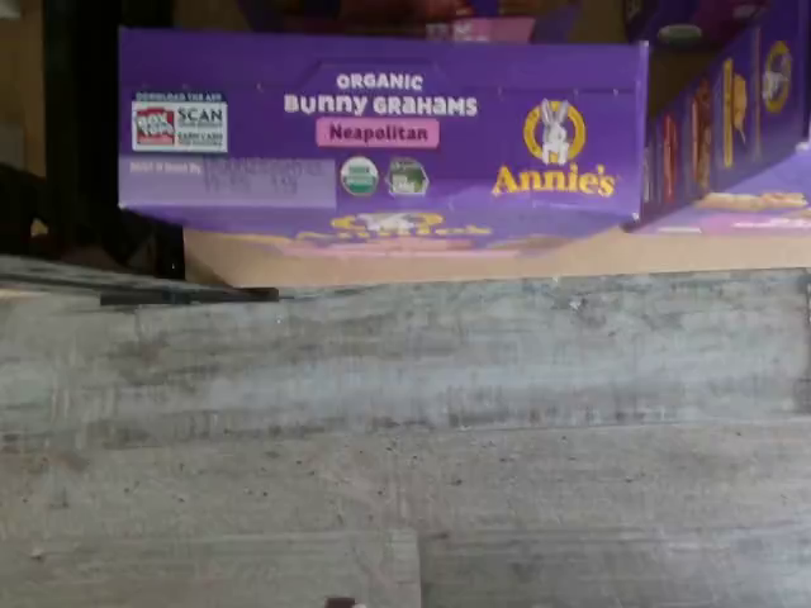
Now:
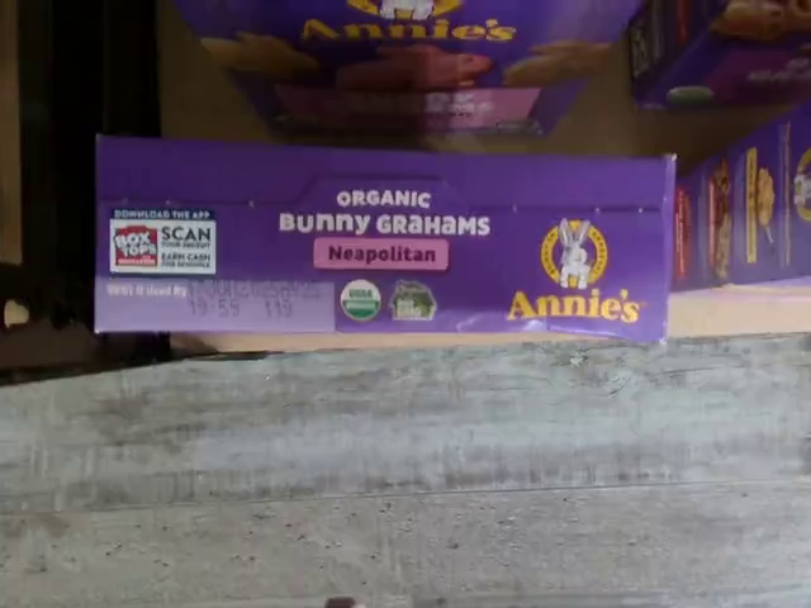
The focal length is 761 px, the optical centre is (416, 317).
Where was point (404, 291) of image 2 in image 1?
[399, 168]
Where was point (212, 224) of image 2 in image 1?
[223, 106]
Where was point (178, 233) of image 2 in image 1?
[192, 114]
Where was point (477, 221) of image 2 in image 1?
[465, 101]
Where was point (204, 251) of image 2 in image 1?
[217, 131]
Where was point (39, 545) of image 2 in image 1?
[61, 481]
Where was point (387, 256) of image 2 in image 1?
[383, 135]
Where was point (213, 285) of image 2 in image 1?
[225, 162]
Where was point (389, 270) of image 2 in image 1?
[385, 148]
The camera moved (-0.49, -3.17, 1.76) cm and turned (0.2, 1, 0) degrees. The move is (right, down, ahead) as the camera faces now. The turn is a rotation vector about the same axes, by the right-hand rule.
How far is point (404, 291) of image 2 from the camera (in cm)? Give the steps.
Same point in image 1: (399, 168)
Lens distortion: small
Corrected for the turn = (399, 168) rotated by (-0.2, -1, 0) degrees = (386, 171)
Shift in y = 171 − 291 = -120 px
Pixels from centre = 171 − 317 = -146 px
Depth = (focal length × move down − pixels from centre × move ahead) ÷ shift = (761 × (-3.17) − (-146) × 1.76) ÷ (-120) = (-2412.37 − (-256.96)) ÷ (-120) = -2155.41 ÷ (-120) = 18.0 cm
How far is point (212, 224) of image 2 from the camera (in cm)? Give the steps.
Same point in image 1: (223, 106)
Lens distortion: small
Corrected for the turn = (223, 106) rotated by (-0.2, -1, 0) degrees = (209, 108)
Shift in y = 108 − 224 = -116 px
Pixels from centre = 108 − 317 = -209 px
Depth = (focal length × move down − pixels from centre × move ahead) ÷ shift = (761 × (-3.17) − (-209) × 1.76) ÷ (-116) = (-2412.37 − (-367.84)) ÷ (-116) = -2044.53 ÷ (-116) = 17.6 cm
